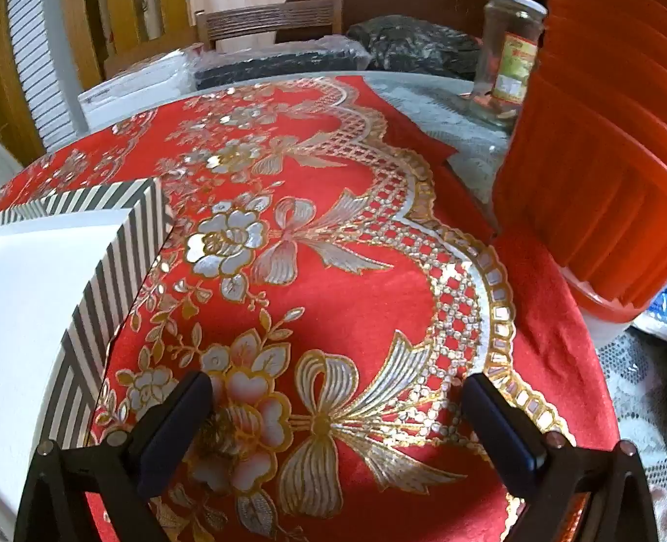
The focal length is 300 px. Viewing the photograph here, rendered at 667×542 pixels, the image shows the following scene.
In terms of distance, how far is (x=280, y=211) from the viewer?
6.91 inches

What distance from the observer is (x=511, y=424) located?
0.068 m

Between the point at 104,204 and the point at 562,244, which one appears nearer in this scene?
the point at 562,244

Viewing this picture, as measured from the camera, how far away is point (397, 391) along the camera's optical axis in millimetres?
108

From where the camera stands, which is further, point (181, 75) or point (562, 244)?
point (181, 75)

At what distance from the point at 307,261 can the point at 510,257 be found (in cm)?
10.2

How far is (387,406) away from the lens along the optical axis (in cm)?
10.4

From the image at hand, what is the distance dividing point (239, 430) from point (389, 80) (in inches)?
18.80

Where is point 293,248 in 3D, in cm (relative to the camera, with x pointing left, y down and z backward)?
(2.1, -1.2, -15.6)

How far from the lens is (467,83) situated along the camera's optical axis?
1.434 ft

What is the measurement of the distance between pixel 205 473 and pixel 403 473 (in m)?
0.074

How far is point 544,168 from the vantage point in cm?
10.3

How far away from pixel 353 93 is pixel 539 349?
33.8 cm

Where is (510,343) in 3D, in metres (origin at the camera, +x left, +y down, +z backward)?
(-0.082, 0.032, -0.118)

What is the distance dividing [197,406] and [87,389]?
0.063 meters

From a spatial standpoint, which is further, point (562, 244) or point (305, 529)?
point (562, 244)

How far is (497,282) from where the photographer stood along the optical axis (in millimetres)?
134

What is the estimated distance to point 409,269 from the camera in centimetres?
14.6

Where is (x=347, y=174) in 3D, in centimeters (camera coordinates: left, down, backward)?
(-1.0, -6.7, -20.0)

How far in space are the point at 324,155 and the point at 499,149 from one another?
189 millimetres

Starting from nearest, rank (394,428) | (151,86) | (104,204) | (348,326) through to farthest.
(394,428) < (348,326) < (104,204) < (151,86)

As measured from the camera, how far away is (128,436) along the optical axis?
60mm

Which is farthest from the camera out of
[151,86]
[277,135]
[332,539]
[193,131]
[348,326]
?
[151,86]
